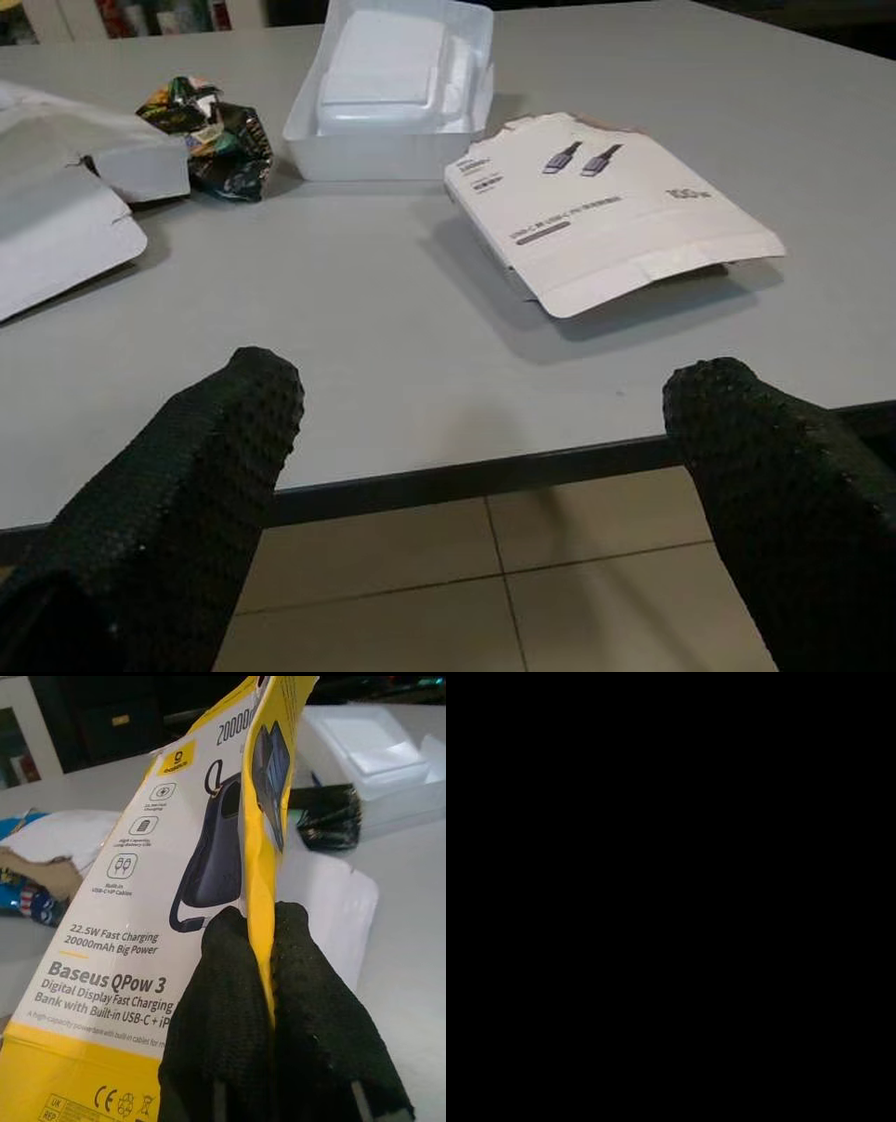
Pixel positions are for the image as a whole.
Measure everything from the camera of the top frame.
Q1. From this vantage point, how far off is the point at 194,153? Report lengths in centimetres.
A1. 31

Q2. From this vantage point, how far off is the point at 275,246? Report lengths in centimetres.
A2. 26

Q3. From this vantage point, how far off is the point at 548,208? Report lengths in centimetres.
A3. 22

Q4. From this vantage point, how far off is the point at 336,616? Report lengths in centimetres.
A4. 80

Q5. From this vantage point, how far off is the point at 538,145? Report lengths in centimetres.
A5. 26

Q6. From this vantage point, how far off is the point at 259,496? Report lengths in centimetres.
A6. 8

